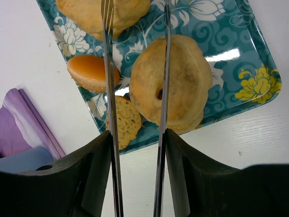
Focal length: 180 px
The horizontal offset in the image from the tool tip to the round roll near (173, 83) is 3.7 centimetres to the right.
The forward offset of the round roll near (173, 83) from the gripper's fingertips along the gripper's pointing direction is 6.7 centimetres.
